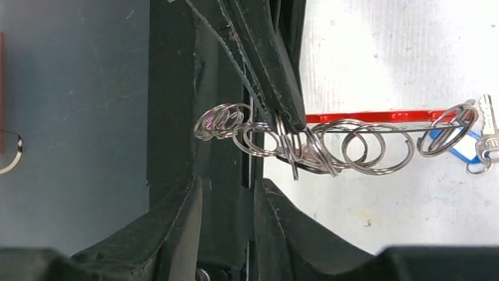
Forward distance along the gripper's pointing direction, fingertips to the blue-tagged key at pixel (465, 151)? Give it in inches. 4.3 inches
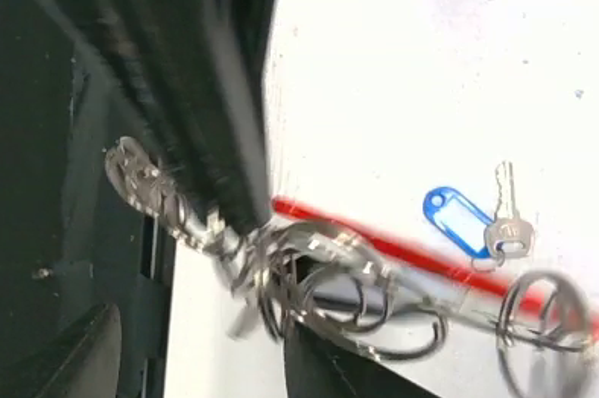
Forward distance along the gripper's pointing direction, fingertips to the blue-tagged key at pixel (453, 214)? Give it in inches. 5.8 inches
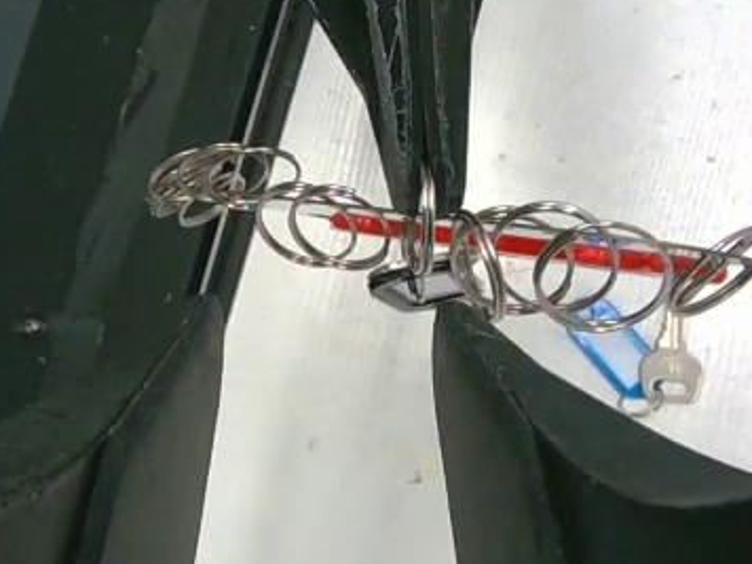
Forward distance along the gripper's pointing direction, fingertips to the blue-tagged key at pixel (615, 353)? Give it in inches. 4.0 inches
